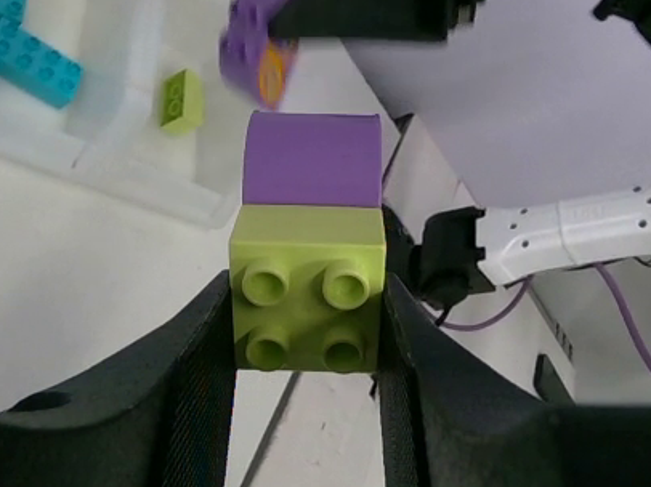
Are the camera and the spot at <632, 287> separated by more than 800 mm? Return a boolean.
true

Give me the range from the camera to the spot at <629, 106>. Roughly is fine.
783 mm

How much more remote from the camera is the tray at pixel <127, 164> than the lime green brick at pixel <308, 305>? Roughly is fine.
313 mm

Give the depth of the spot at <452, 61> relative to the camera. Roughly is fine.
810 mm

